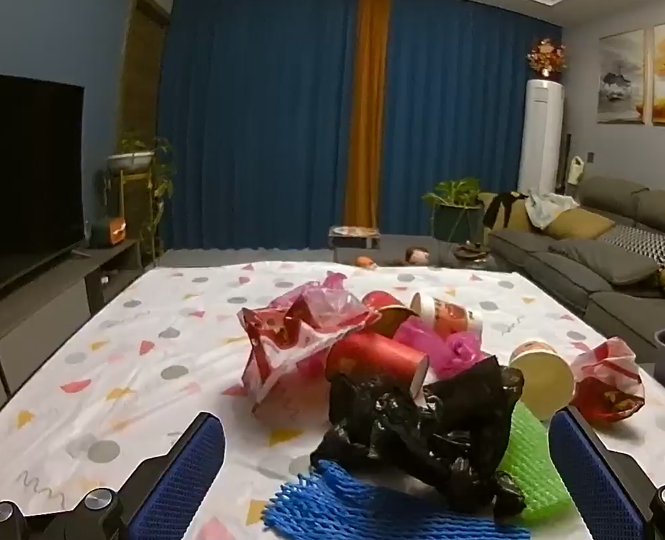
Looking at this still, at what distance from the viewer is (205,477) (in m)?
0.094

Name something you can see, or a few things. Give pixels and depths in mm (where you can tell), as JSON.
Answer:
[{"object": "blue foam net", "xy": [406, 538]}, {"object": "patterned tablecloth", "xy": [63, 413], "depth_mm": 319}, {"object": "crumpled black bag", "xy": [432, 439], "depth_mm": 253}, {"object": "red cup", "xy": [379, 363], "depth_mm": 355}]

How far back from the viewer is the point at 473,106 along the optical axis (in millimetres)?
3234

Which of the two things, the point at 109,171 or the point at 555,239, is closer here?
the point at 109,171

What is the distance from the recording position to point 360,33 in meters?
3.031

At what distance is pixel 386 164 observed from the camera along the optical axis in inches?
132.17

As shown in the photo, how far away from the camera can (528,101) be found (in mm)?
3058

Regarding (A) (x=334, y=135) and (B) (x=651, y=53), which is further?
(A) (x=334, y=135)

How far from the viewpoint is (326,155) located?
3.316 metres

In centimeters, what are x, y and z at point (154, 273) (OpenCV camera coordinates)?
(-35.6, 0.2, 74.8)

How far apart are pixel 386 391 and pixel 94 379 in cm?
32.3

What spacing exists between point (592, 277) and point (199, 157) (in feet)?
10.009

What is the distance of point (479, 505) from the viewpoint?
22.6cm

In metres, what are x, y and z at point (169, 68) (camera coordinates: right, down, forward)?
(-1.479, -1.778, 3.017)

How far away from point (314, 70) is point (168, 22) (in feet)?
4.795

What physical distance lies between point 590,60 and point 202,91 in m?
3.348

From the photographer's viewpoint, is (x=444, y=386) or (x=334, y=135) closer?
(x=444, y=386)

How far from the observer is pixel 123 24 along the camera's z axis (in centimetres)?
213.2
